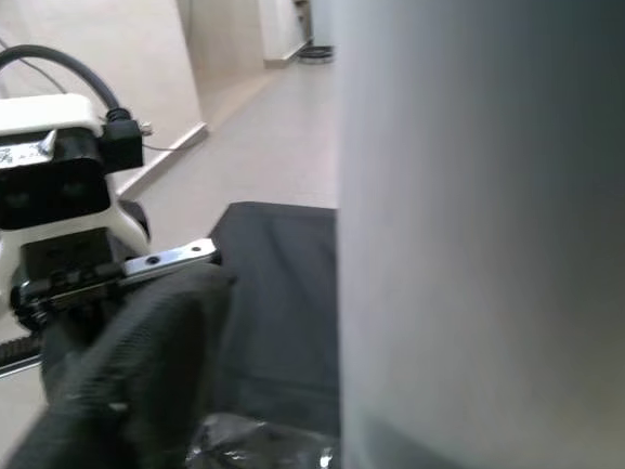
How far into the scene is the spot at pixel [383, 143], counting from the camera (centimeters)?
11.1 centimeters
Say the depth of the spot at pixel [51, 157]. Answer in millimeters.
154 millimeters
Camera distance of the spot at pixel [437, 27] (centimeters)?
9.8 centimeters
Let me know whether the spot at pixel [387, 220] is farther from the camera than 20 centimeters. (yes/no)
No
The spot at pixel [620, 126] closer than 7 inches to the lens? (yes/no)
Yes
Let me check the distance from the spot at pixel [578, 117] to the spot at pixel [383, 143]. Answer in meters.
0.043 meters
